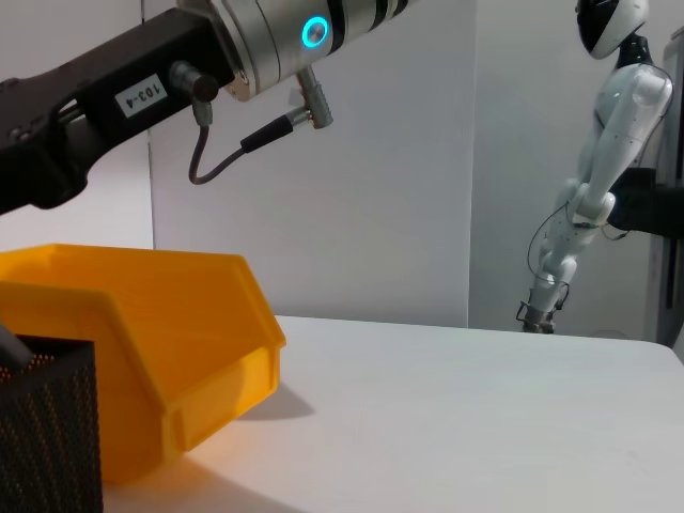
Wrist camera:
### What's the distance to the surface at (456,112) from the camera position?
73.5 centimetres.

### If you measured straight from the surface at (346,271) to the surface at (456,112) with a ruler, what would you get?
22.4 centimetres.

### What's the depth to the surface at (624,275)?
220.6 centimetres.

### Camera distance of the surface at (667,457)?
41.5 centimetres.

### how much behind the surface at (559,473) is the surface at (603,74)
185.3 centimetres.

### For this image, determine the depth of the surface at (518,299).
240.7 centimetres.

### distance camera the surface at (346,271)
78.5 centimetres.

